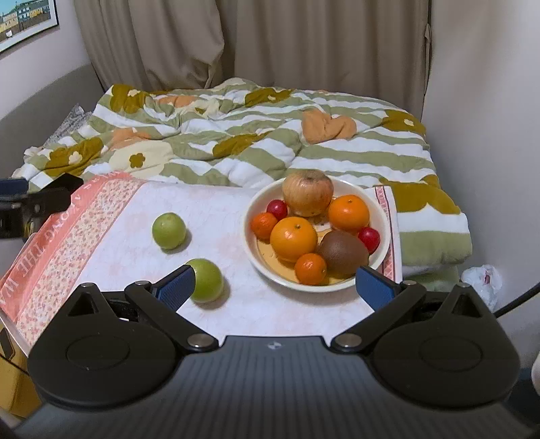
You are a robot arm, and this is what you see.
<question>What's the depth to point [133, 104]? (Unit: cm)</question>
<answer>Close to 102.8 centimeters.</answer>
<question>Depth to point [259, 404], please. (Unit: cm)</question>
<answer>Close to 3.7 centimeters.</answer>
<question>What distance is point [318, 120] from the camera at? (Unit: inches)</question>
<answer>35.5 inches or so.</answer>
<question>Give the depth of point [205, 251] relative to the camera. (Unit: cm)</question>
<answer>Point [205, 251] sits about 34.9 centimeters away.</answer>
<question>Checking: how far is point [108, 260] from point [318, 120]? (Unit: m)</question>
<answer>Somewhere around 0.826 meters.</answer>
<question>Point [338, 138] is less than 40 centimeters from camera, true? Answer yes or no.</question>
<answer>No</answer>
